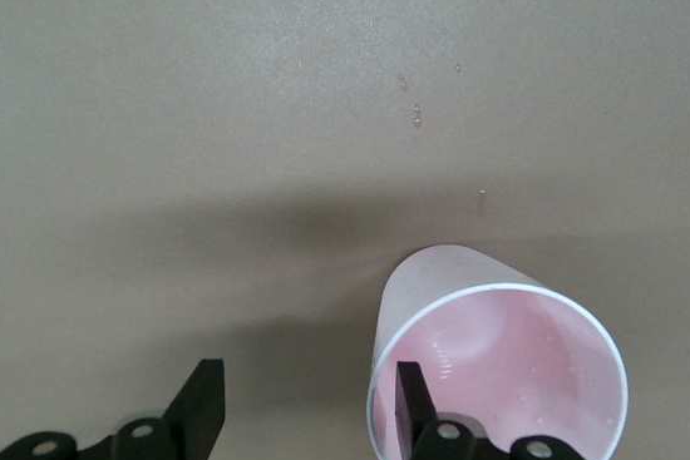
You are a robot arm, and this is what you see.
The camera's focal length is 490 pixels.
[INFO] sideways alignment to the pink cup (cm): 8 right
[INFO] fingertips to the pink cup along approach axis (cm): 4
